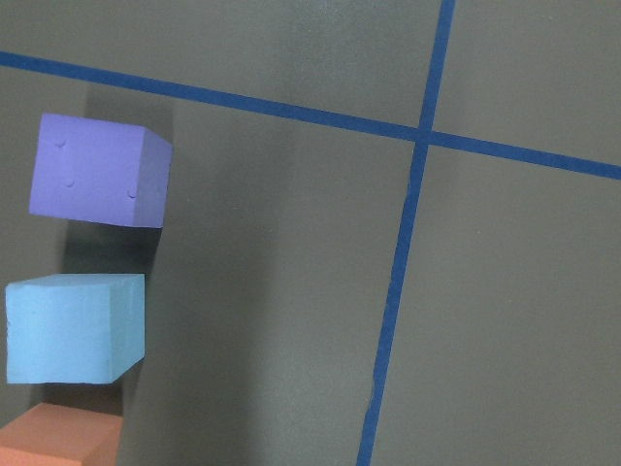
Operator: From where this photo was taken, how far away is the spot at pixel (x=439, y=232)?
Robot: About 33.3 centimeters
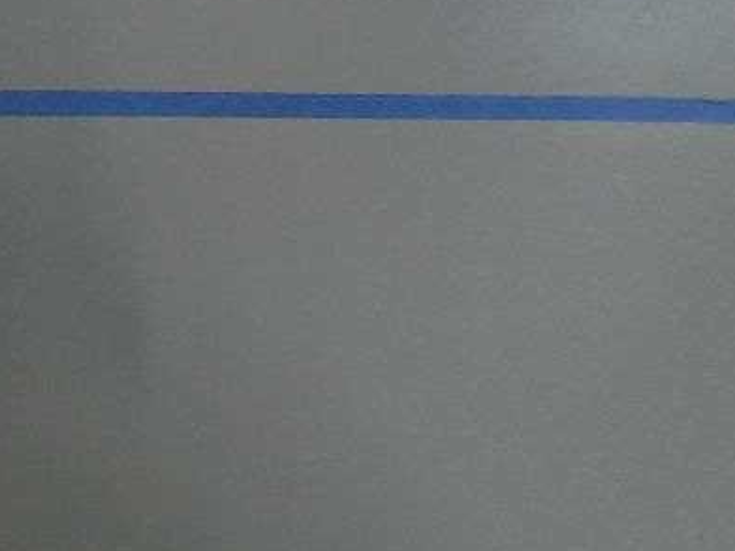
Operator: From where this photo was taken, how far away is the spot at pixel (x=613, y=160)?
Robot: About 36.0 centimeters
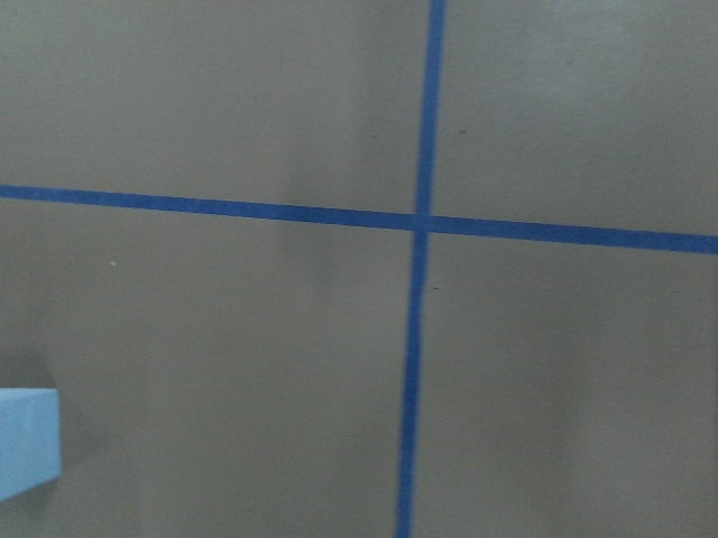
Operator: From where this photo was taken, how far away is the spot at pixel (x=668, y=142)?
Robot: About 26.8 centimeters
